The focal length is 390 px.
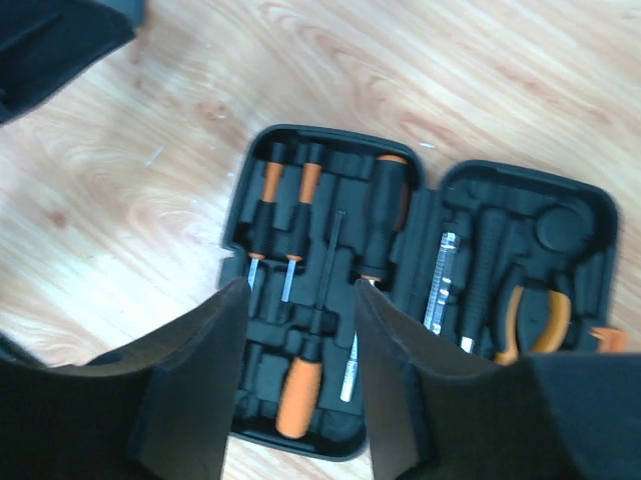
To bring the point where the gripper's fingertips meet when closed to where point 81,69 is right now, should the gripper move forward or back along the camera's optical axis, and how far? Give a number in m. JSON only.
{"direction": "forward", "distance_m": 0.039}

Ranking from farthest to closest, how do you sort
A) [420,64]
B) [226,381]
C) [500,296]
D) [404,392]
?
[420,64] > [500,296] > [226,381] > [404,392]

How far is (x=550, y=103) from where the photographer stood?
1.065 ft

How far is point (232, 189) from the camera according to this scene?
339mm

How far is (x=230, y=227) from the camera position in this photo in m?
0.308

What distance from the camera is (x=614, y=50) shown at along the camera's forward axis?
0.321m

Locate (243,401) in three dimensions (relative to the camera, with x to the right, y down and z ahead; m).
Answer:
(-0.062, 0.137, 0.324)

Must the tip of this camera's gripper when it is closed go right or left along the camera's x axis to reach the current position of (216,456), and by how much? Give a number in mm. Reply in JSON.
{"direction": "left", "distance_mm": 20}

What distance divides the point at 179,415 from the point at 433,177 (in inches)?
11.68

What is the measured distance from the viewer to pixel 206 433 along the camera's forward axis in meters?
0.093

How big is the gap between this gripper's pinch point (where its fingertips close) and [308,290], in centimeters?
16.4

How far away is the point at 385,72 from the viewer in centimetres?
33.1

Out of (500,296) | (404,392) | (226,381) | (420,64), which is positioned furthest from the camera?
(420,64)

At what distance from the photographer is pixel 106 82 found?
1.125ft

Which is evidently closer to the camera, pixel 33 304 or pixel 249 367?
pixel 249 367

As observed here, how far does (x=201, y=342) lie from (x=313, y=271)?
0.738 feet

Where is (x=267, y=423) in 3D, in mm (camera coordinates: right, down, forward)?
(-41, 153, 317)

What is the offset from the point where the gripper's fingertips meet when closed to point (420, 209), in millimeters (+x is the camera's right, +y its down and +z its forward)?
(85, -41, 151)

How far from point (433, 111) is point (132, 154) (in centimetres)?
26.4

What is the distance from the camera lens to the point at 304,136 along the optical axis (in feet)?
1.010

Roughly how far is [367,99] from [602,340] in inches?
10.53

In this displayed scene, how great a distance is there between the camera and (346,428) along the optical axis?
1.045 ft

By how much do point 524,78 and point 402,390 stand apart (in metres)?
0.342

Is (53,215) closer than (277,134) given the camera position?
No

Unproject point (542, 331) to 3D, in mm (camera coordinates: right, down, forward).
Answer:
(179, 75, 307)

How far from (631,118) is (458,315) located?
0.220 meters
